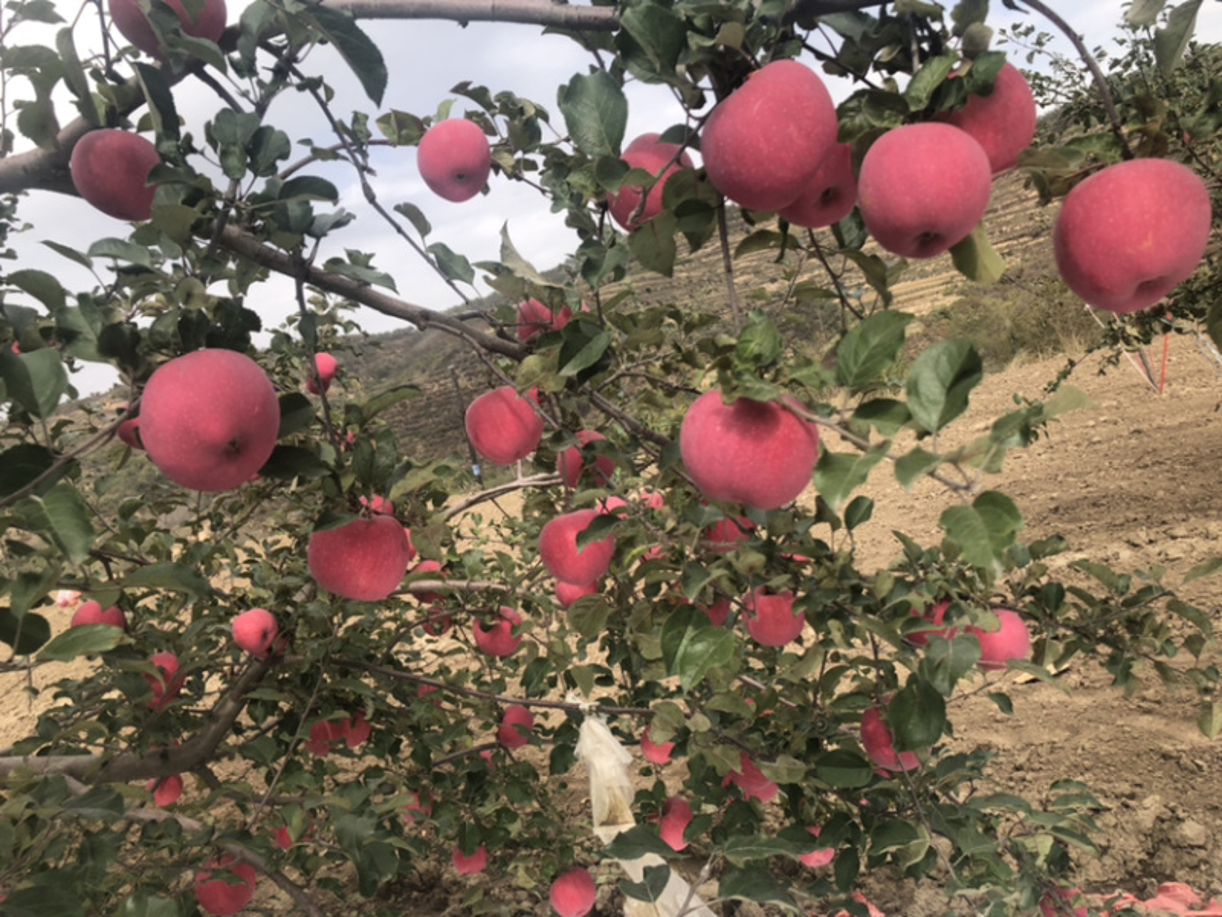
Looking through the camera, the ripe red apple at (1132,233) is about 19.1 inches away.
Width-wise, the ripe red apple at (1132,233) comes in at 3.0 inches.
